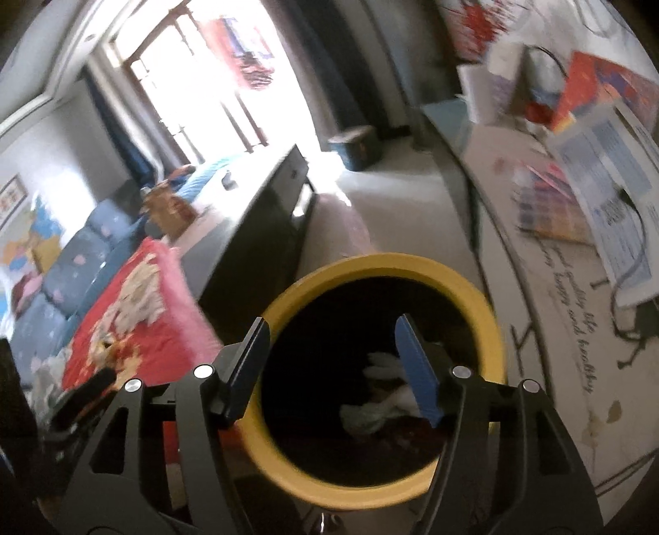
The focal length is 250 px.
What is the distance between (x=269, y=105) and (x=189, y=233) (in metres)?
2.103

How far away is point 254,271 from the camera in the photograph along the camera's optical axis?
84.4 cm

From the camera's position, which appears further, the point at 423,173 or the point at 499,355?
the point at 423,173

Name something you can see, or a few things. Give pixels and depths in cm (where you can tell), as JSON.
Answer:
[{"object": "dark low cabinet", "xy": [263, 214], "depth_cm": 96.0}, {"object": "table", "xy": [547, 296]}]

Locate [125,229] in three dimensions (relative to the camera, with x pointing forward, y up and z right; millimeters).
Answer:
(2191, 370, -2336)

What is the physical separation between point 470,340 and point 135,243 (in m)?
2.491

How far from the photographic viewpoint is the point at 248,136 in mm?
2197

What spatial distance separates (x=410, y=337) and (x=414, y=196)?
1.245 meters

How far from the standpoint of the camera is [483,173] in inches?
17.55

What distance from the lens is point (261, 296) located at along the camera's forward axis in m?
0.868

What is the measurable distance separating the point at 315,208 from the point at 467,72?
46.11 inches

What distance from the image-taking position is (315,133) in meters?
1.800

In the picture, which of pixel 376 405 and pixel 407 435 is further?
pixel 376 405

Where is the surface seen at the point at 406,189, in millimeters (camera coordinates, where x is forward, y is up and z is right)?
(1279, 386, 410)

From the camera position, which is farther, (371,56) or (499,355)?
(371,56)

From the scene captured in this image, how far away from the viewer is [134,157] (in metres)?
1.924

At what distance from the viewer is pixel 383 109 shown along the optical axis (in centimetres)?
161.5

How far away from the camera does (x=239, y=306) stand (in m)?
0.736
